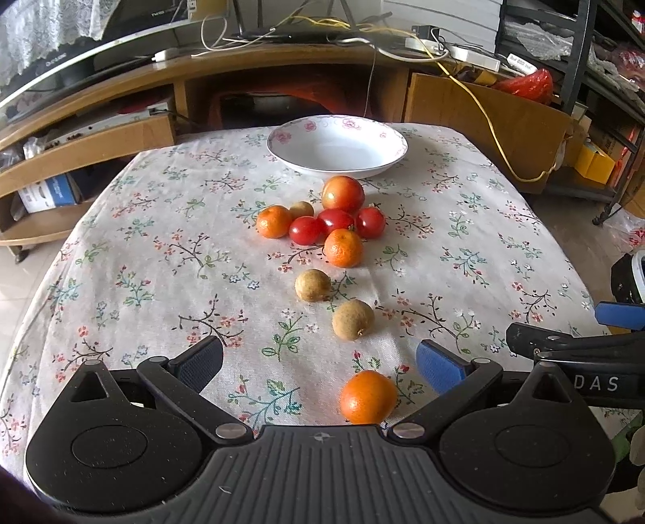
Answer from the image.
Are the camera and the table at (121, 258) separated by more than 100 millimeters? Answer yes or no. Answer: Yes
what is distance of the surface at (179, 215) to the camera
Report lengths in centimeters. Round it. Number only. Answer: 30
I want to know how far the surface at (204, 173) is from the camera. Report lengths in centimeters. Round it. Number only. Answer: 36
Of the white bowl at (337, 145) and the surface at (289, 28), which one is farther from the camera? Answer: surface at (289, 28)
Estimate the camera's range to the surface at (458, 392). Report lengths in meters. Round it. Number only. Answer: 0.08
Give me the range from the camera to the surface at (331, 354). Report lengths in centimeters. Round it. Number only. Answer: 20
